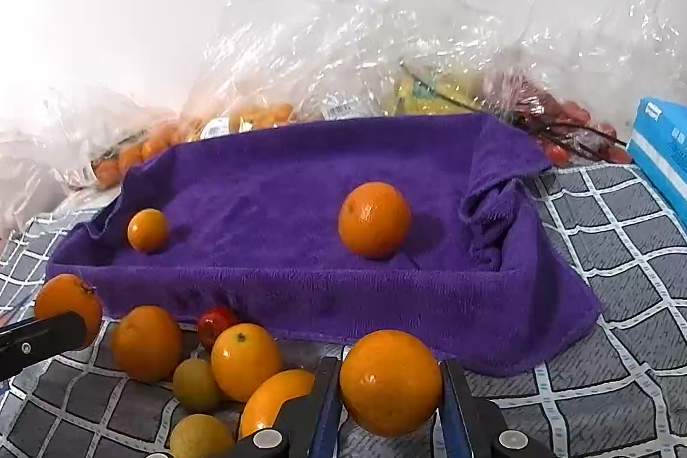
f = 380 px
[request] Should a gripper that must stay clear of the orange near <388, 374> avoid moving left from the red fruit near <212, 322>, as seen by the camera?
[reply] no
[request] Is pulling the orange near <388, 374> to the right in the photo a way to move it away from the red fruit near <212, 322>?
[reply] yes
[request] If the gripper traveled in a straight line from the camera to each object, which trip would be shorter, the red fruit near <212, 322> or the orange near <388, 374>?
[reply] the orange
